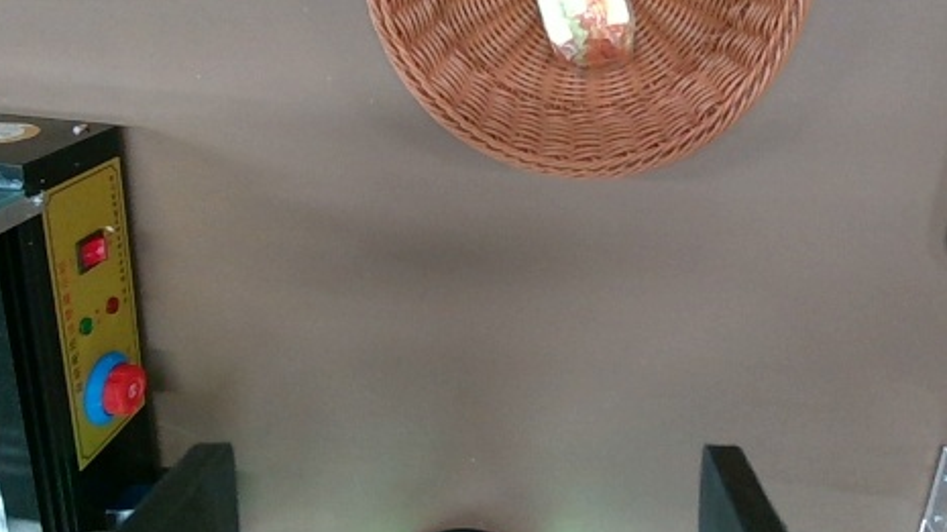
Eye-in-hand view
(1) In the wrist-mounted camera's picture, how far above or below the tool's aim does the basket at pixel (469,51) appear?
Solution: 93 mm up
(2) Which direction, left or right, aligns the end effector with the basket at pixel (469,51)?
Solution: left
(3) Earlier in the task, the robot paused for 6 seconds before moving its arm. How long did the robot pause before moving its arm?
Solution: 6 seconds
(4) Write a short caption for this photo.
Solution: Gripper view of a wicker basket and a control panel
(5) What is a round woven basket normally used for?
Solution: It is normally used for holding or serving things such as bread, fruit or snacks.
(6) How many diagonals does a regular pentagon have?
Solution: A regular pentagon has five diagonals.
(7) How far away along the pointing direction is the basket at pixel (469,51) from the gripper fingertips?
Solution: about 432 mm
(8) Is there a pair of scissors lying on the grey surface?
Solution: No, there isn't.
